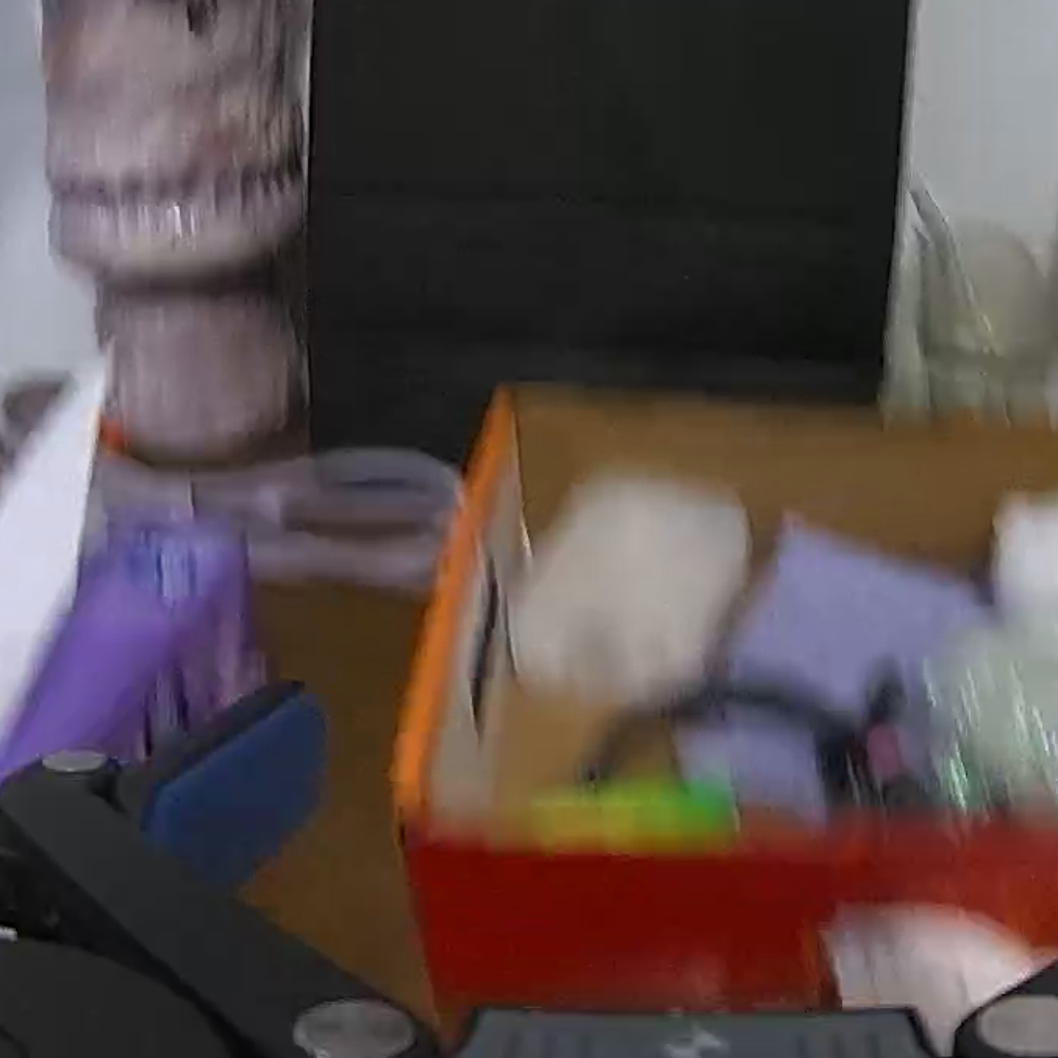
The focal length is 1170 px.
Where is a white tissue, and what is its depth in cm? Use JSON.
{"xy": [639, 572], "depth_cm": 39.0}
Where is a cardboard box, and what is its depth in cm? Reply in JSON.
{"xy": [518, 925], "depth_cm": 23.7}
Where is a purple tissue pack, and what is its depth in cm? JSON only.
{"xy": [153, 650], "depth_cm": 27.6}
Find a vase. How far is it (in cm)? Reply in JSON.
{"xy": [178, 58], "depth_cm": 45.7}
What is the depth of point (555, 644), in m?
0.37
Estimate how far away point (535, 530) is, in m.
0.44
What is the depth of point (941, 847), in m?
0.23
